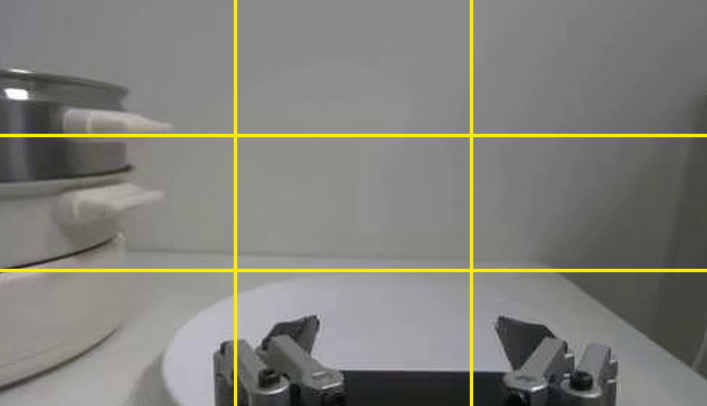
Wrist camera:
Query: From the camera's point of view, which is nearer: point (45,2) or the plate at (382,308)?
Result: The plate at (382,308)
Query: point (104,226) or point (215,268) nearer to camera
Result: Point (104,226)
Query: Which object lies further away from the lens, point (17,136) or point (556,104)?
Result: Point (556,104)
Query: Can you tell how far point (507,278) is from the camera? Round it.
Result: 63 cm
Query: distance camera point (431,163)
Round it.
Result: 70 cm
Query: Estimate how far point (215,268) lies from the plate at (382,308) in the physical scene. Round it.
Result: 28 cm
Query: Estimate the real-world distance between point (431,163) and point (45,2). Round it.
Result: 59 cm
